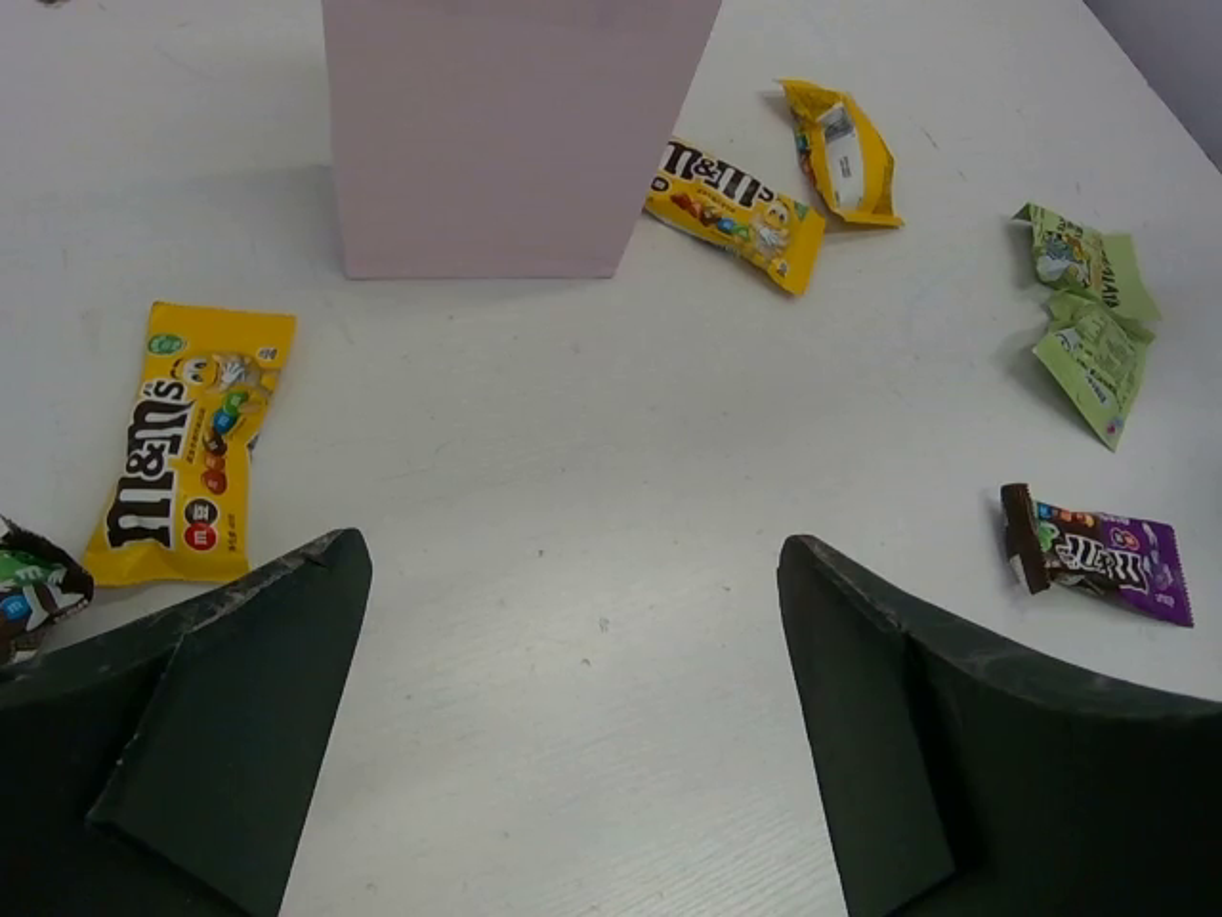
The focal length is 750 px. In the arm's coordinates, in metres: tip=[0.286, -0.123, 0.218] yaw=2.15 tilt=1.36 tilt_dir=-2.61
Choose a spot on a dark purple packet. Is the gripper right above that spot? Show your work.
Dark purple packet: pixel (1104, 554)
Spot straight below the gripper: (475, 710)
Error right in the image ~ 0.338 m
Error up in the image ~ 0.092 m
Image right, in the arm's axes = (cos(yaw), sin(yaw)) = (cos(2.15), sin(2.15)) = (-0.547, 0.837)
Image up, in the arm's axes = (-sin(yaw), cos(yaw)) = (-0.837, -0.547)
Move = error right * image right + error up * image up = 0.338 * (-0.547, 0.837) + 0.092 * (-0.837, -0.547) = (-0.262, 0.233) m
New position = tip + move = (0.286, -0.123) + (-0.262, 0.233) = (0.024, 0.110) m
Distance to move = sqrt((-0.262)**2 + 0.233**2) = 0.351 m
Lined up (within 0.02 m)? 0.351 >= 0.02, so no
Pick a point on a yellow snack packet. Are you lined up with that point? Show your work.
Yellow snack packet: pixel (846, 157)
Spot straight below the gripper: (475, 710)
Error right in the image ~ 0.208 m
Error up in the image ~ 0.347 m
Image right, in the arm's axes = (cos(yaw), sin(yaw)) = (cos(2.15), sin(2.15)) = (-0.547, 0.837)
Image up, in the arm's axes = (-sin(yaw), cos(yaw)) = (-0.837, -0.547)
Move = error right * image right + error up * image up = 0.208 * (-0.547, 0.837) + 0.347 * (-0.837, -0.547) = (-0.404, -0.016) m
New position = tip + move = (0.286, -0.123) + (-0.404, -0.016) = (-0.118, -0.139) m
Distance to move = sqrt((-0.404)**2 + (-0.016)**2) = 0.404 m
Lined up (within 0.02 m)? 0.404 >= 0.02, so no
